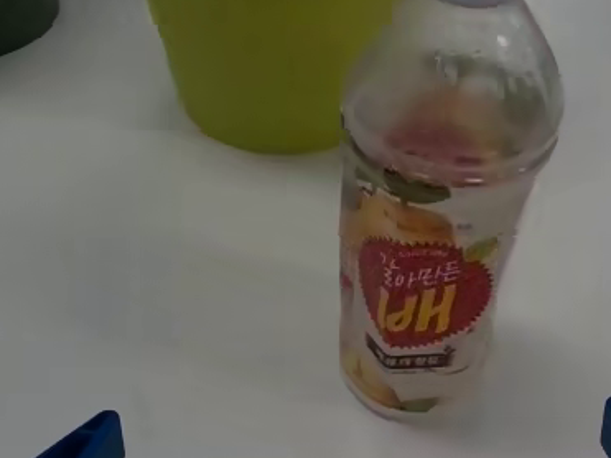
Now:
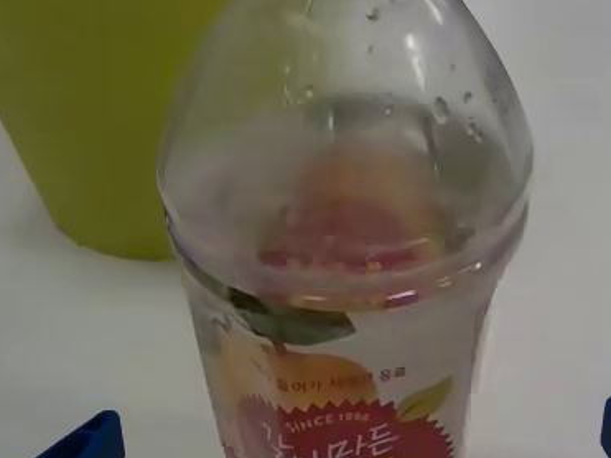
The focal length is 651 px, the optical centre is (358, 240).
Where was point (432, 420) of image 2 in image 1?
[483, 263]
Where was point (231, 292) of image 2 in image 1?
[384, 168]
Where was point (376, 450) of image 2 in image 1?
[447, 278]
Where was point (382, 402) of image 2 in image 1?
[456, 246]
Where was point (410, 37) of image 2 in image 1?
[501, 38]
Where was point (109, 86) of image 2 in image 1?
[257, 16]
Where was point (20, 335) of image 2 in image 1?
[168, 201]
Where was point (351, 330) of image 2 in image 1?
[446, 197]
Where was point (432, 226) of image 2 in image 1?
[499, 143]
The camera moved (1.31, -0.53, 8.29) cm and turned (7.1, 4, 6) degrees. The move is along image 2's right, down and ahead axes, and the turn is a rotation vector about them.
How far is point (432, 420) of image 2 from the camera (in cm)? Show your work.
Match in image 1: (483, 263)
Lens distortion: small
Without the rotation = (483, 263) rotated by (-7.1, -4, -6) degrees = (443, 333)
Shift in y = 333 − 420 = -87 px
Pixels from centre = 333 − 240 = 93 px
Depth = (focal length × move down − pixels from centre × move ahead) / shift = (651 × (-0.53) − 93 × 8.29) / (-87) = (-345.03 − 770.97) / (-87) = -1116 / (-87) = 12.8 cm
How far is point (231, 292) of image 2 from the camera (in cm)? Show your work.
Match in image 1: (384, 168)
Lens distortion: small
Without the rotation = (384, 168) rotated by (-7.1, -4, -6) degrees = (335, 249)
Shift in x = 335 − 231 = 104 px
Pixels from centre = 335 − 358 = -23 px
Depth = (focal length × move right − pixels from centre × move ahead) / shift = (651 × 1.31 − (-23) × 8.29) / 104 = (852.81 − (-190.67)) / 104 = 1043.48 / 104 = 10.0 cm
